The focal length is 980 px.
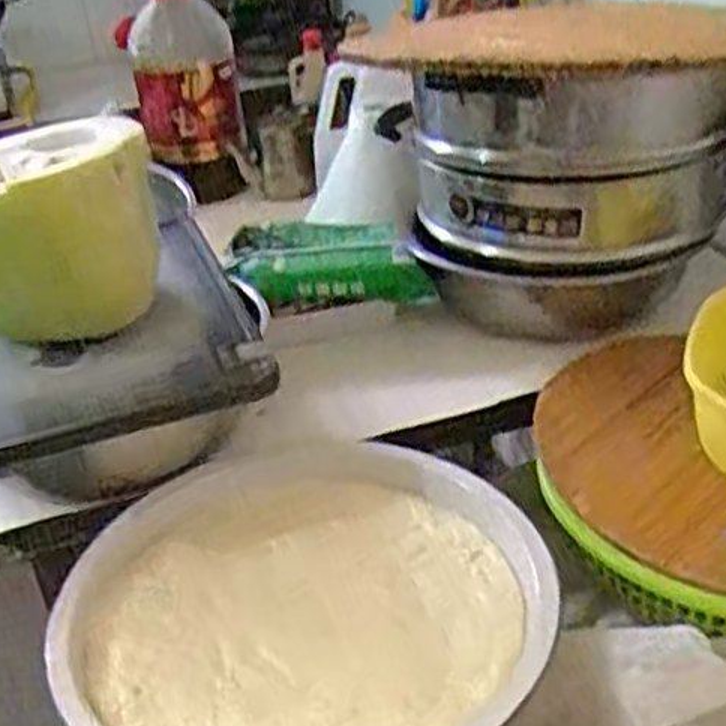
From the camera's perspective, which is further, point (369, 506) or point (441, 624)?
point (369, 506)

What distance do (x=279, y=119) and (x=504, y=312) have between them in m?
0.616

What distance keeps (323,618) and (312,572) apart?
58 mm

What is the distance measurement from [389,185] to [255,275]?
229mm

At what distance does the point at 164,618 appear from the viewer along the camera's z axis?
784 mm

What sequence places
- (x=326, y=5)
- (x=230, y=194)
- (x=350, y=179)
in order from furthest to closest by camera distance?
1. (x=326, y=5)
2. (x=230, y=194)
3. (x=350, y=179)

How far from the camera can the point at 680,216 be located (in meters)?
1.001

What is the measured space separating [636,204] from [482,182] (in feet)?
0.531

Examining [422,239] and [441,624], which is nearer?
[441,624]

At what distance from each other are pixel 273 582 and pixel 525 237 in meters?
0.449

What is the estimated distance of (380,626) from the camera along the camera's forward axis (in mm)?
760

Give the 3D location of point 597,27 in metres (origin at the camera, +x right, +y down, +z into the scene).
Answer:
(0.234, -0.334, 0.971)

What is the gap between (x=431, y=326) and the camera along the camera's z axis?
3.676 ft

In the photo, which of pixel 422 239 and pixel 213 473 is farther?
pixel 422 239

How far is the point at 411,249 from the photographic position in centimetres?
111.5

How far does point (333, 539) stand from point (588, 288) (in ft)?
1.302

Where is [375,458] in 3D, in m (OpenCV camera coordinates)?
(0.012, 0.092, 0.945)

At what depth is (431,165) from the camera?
103.4cm

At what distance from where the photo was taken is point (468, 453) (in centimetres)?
103.2

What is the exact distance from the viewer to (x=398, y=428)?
976 mm

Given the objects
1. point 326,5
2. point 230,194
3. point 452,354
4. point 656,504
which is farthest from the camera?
point 326,5

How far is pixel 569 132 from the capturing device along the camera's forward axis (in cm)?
92.4

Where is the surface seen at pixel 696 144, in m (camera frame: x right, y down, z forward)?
(0.320, -0.209, 0.938)
